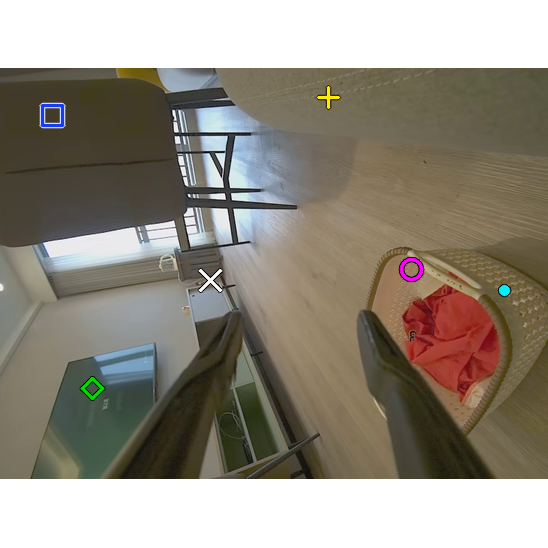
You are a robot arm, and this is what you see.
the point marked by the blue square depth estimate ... 0.74 m
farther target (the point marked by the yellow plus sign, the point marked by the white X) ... the point marked by the white X
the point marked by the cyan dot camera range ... 0.31 m
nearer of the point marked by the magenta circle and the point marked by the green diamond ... the point marked by the magenta circle
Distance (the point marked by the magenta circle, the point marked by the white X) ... 2.98 m
